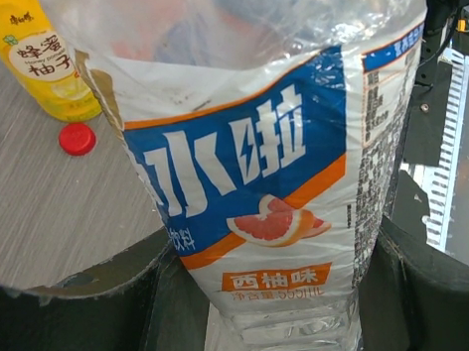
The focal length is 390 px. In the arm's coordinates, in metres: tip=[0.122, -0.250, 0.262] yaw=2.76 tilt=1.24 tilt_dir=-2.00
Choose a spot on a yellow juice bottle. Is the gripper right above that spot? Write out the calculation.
Yellow juice bottle: at (11, 21)
Where the gripper would land: (283, 205)
Offset right in the image: about -0.169 m
Offset up in the image: about 0.138 m
Image right, in the arm's axes = (cos(yaw), sin(yaw)) = (cos(2.76), sin(2.76)) = (-0.928, 0.372)
Image up, in the arm's axes = (-sin(yaw), cos(yaw)) = (-0.372, -0.928)
Move = offset right * image right + offset up * image up = -0.169 * (-0.928, 0.372) + 0.138 * (-0.372, -0.928) = (0.105, -0.191) m
Goal = tip + move = (0.122, -0.250) + (0.105, -0.191) = (0.227, -0.441) m
Length of the move = sqrt(0.105^2 + (-0.191)^2) = 0.218 m
Lined up (within 0.02 m)? 0.218 >= 0.02, so no
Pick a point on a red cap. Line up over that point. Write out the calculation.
Red cap: at (78, 140)
Where the gripper would land: (283, 205)
Offset right in the image: about -0.167 m
Offset up in the image: about 0.113 m
Image right, in the arm's axes = (cos(yaw), sin(yaw)) = (cos(2.76), sin(2.76)) = (-0.928, 0.372)
Image up, in the arm's axes = (-sin(yaw), cos(yaw)) = (-0.372, -0.928)
Move = offset right * image right + offset up * image up = -0.167 * (-0.928, 0.372) + 0.113 * (-0.372, -0.928) = (0.113, -0.167) m
Goal = tip + move = (0.122, -0.250) + (0.113, -0.167) = (0.235, -0.417) m
Length of the move = sqrt(0.113^2 + (-0.167)^2) = 0.202 m
Lined up already (within 0.02 m)? 0.202 >= 0.02, so no
